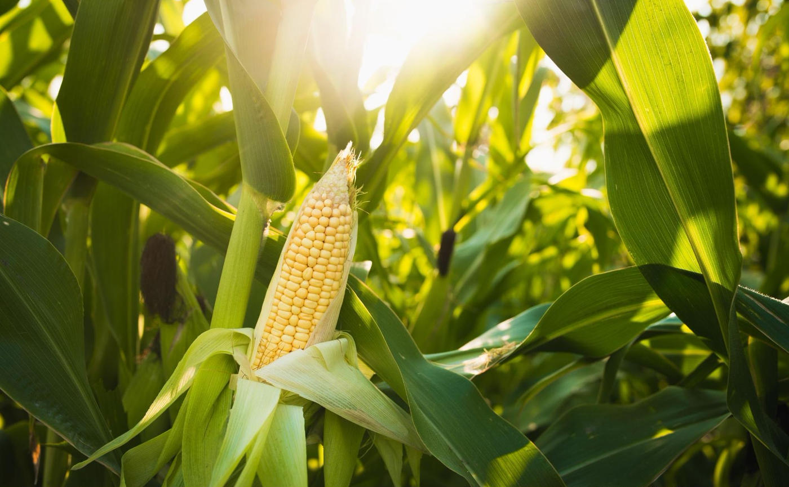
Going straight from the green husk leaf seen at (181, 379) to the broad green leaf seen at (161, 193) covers 5.7 inches.
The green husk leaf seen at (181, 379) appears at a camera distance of 15.7 inches.
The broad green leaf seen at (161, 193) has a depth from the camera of 18.3 inches.
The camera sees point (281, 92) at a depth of 17.0 inches.
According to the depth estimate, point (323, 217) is 16.6 inches from the camera.
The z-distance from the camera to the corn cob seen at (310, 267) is 16.5 inches.
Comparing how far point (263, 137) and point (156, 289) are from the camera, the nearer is point (263, 137).
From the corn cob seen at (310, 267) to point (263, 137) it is 3.6 inches.
